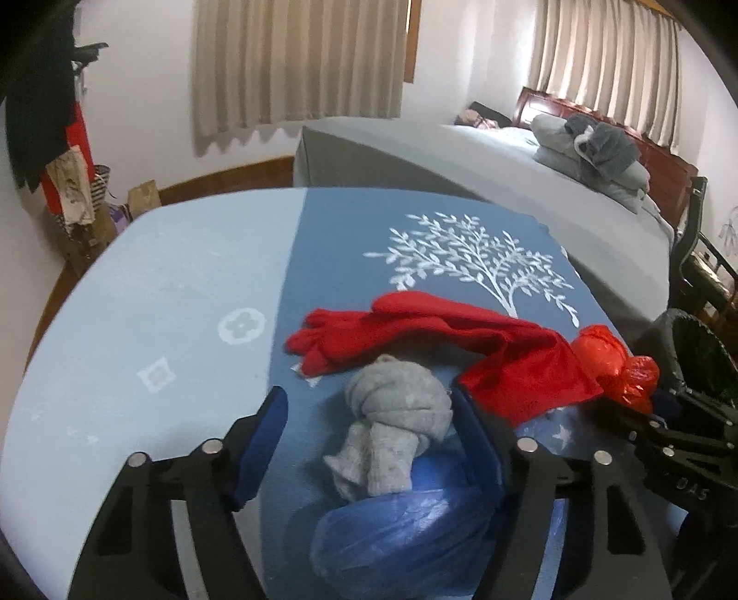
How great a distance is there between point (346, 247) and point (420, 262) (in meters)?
0.067

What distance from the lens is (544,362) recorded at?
0.426 ft

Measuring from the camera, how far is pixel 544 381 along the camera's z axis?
12.2 centimetres

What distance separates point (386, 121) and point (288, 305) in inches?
60.55

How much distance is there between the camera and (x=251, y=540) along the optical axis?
3.41 inches

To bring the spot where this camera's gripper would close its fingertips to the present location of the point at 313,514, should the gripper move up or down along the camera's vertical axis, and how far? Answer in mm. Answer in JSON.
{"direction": "down", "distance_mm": 54}

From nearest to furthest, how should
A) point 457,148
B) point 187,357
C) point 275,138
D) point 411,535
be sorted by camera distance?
1. point 411,535
2. point 187,357
3. point 457,148
4. point 275,138

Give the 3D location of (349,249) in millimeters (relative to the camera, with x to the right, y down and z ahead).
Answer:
(-17, -57, 244)

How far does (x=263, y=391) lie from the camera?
14.3cm

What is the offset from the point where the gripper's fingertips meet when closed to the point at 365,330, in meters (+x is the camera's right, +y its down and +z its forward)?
(-0.001, -0.027, 0.007)

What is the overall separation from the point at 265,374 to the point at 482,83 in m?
3.330

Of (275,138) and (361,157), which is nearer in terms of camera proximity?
(361,157)

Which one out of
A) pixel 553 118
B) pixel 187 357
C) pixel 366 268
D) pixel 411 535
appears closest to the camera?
pixel 411 535

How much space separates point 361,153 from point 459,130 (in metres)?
0.947

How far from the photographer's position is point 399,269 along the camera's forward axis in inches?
9.00

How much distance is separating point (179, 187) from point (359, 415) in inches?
80.81

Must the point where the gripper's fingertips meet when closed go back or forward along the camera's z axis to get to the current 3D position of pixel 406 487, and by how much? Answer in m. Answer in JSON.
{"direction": "back", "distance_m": 0.050}

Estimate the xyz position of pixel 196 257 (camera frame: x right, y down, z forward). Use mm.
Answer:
(-162, -53, 226)

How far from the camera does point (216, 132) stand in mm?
1326

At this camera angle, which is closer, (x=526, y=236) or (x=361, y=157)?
(x=526, y=236)

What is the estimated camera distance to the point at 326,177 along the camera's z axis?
4.083 feet

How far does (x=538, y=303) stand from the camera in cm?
21.5

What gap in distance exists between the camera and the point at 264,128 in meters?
1.522

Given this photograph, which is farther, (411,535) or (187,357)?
(187,357)

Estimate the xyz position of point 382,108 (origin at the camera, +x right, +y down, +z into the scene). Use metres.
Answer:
(0.109, -1.603, 1.773)

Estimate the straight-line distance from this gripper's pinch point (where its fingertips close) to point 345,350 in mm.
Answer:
22

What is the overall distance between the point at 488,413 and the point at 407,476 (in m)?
0.035
